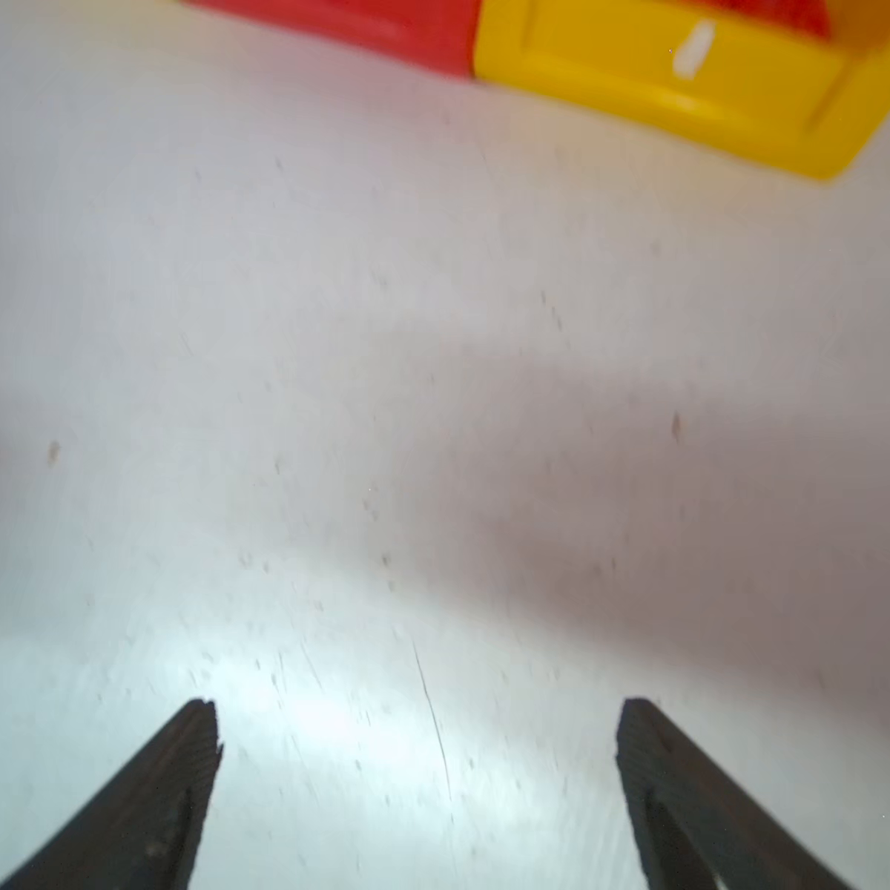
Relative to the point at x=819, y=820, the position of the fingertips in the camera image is higher.
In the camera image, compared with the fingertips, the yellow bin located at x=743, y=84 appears higher.
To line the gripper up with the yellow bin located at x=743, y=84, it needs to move 10.1 cm right.
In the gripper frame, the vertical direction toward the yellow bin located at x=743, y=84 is up.
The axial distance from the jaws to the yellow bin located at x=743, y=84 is 11.5 cm.
